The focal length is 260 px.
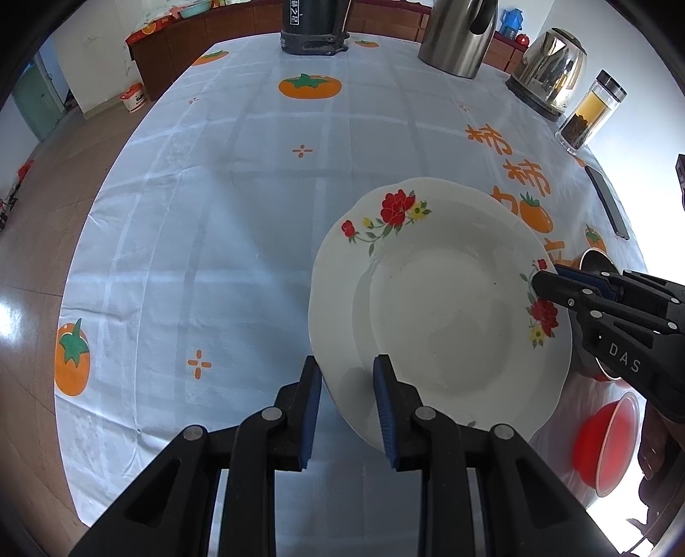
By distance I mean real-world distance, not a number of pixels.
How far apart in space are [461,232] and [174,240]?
0.24 m

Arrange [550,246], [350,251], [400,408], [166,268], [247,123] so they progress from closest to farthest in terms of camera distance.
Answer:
[400,408] → [350,251] → [166,268] → [550,246] → [247,123]

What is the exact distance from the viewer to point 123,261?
0.19 m

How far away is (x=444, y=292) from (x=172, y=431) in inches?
8.79

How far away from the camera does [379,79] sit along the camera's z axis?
0.30 meters

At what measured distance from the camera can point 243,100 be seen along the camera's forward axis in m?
0.27

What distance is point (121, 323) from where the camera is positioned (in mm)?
170

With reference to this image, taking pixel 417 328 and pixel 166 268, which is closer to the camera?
pixel 417 328

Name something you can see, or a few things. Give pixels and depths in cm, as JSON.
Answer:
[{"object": "floral plate", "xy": [436, 309], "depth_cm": 15.6}, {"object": "desk", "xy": [213, 193], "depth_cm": 21.5}]

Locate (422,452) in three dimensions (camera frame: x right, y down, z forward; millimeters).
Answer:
(22, 46, 64)

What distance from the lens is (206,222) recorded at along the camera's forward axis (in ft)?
0.67

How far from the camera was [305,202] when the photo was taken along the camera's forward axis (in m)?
0.22

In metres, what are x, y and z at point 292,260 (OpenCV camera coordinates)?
(-0.041, -0.026, 0.199)

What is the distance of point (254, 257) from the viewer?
19.8 cm

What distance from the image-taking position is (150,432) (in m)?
0.15

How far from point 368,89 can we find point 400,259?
302 millimetres

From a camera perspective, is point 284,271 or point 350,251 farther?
point 284,271

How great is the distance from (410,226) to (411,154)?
0.476ft
